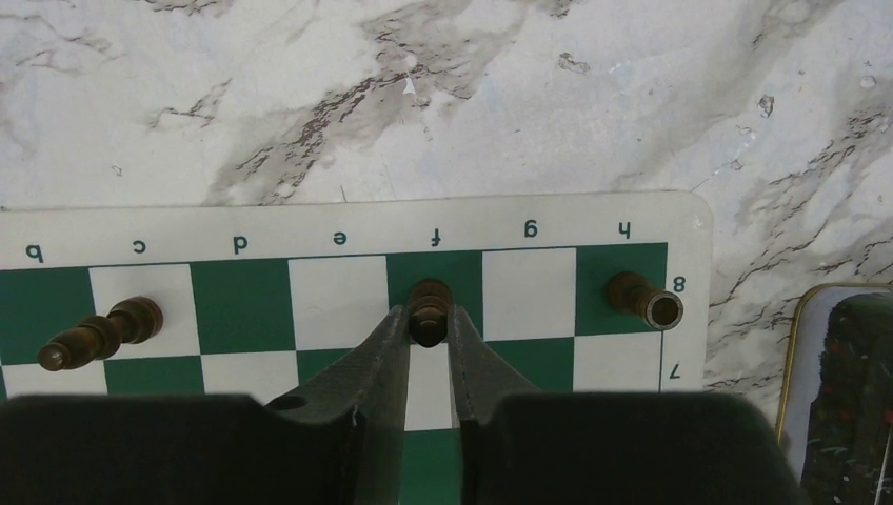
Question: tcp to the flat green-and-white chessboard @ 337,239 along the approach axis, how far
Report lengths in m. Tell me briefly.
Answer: 0.036 m along the approach axis.

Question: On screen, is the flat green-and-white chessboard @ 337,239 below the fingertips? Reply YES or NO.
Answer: NO.

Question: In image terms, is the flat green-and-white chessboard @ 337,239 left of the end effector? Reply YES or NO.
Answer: YES.

